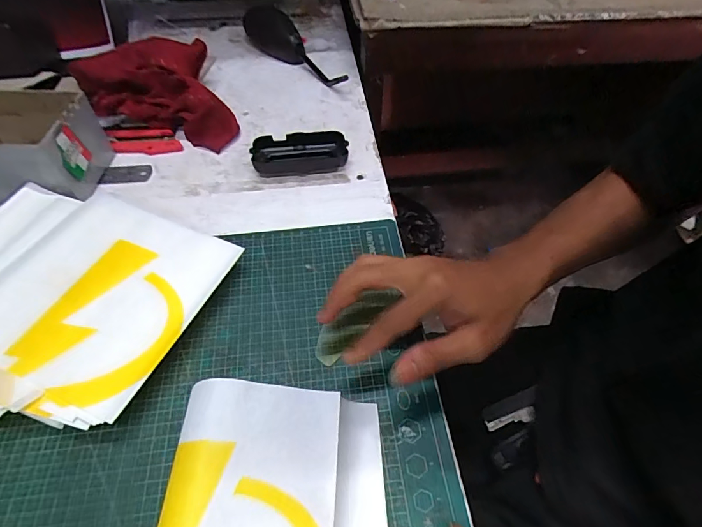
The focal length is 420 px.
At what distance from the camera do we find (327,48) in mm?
726

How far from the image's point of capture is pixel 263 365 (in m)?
0.353

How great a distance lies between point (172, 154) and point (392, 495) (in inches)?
18.50

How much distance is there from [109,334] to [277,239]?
0.176 m

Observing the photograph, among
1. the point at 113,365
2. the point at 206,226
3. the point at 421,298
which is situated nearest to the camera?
the point at 421,298

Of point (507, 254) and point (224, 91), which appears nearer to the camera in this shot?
point (507, 254)

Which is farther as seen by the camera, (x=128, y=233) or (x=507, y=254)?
(x=128, y=233)

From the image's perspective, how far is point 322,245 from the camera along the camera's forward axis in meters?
0.435

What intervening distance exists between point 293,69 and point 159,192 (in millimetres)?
333

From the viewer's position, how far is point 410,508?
292 mm

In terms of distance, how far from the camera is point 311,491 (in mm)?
261

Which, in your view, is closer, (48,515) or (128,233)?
(48,515)

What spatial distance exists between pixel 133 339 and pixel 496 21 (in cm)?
59.6

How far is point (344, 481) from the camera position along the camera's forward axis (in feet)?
0.987

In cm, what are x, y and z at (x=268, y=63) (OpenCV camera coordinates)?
(-13.9, -33.4, 70.2)

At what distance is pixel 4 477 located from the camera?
305 millimetres

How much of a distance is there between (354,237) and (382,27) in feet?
1.074

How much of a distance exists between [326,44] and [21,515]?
72.9cm

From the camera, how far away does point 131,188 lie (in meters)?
0.505

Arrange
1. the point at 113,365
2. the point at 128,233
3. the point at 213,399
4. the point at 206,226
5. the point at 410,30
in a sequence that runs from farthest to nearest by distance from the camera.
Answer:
the point at 410,30 > the point at 206,226 > the point at 128,233 > the point at 113,365 > the point at 213,399

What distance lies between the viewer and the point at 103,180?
0.507 meters

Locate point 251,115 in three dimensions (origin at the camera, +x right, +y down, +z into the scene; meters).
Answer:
(-0.141, -0.209, 0.595)

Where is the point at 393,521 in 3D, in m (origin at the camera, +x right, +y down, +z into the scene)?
(0.029, 0.176, 0.287)
